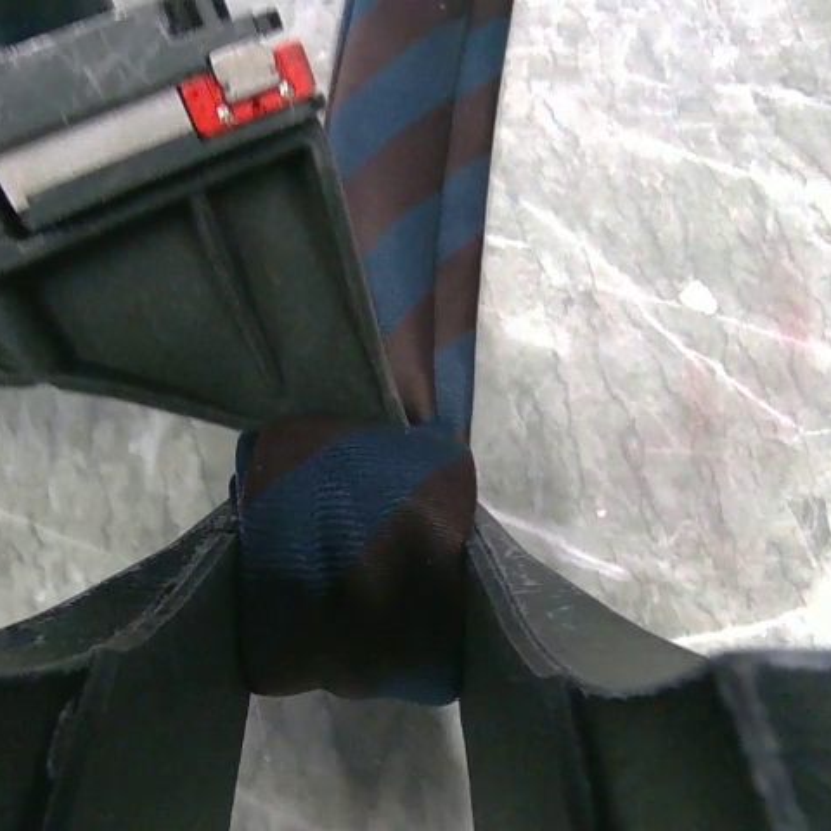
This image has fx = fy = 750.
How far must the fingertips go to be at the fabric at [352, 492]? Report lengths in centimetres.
Looks like 2.2 cm.
